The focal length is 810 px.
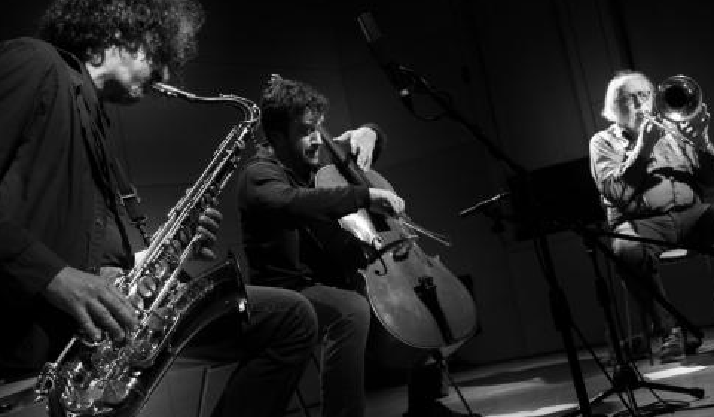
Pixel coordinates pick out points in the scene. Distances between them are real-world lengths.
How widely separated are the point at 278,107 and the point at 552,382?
2.28m

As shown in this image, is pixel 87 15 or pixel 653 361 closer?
pixel 87 15

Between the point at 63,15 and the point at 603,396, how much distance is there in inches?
95.2

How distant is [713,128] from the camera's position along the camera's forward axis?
5.80m

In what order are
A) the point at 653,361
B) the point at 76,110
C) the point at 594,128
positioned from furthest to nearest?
the point at 594,128 > the point at 653,361 > the point at 76,110

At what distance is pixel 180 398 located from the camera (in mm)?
5187

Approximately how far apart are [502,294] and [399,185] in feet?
4.17

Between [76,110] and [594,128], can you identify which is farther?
[594,128]

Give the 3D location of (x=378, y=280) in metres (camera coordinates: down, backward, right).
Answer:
(0.29, -3.27, 0.09)

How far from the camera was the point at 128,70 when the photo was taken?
2.30 m

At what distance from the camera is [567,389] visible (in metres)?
4.20

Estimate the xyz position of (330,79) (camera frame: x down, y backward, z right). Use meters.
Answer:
(-1.12, -7.08, -0.23)

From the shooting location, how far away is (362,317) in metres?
3.36

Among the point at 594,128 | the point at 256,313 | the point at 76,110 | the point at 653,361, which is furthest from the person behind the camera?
the point at 594,128

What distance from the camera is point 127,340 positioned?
6.86 feet

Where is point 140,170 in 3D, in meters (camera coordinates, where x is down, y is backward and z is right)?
(-0.25, -5.44, -1.45)

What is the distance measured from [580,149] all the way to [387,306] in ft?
11.6

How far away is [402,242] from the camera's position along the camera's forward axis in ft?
11.4

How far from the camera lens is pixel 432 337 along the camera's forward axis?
10.5ft

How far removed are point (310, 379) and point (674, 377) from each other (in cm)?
285

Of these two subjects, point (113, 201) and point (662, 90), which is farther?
point (662, 90)

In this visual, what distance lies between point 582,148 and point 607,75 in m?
0.58

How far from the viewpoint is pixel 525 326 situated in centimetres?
643
